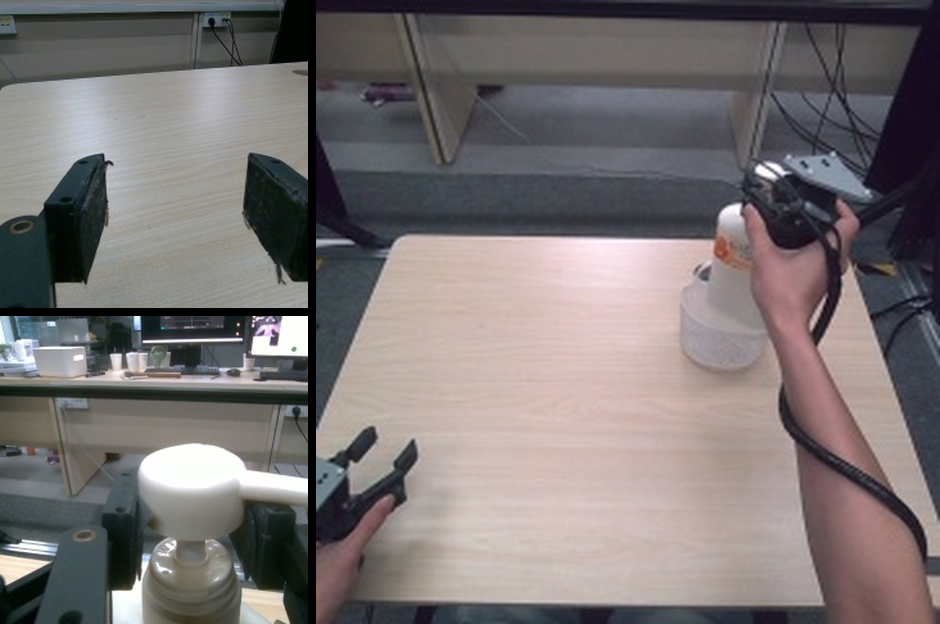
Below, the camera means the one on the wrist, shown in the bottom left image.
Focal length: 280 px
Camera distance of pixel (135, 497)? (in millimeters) I'd estimate 85 millimeters.
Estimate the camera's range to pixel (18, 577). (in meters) 0.441 meters from the camera.
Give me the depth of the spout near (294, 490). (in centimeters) Somewhere near 7.5 centimeters.
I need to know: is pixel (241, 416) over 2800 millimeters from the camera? no
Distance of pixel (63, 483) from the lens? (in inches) It's roughly 77.3 inches from the lens.
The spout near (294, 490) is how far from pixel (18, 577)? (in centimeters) 47.2 centimeters
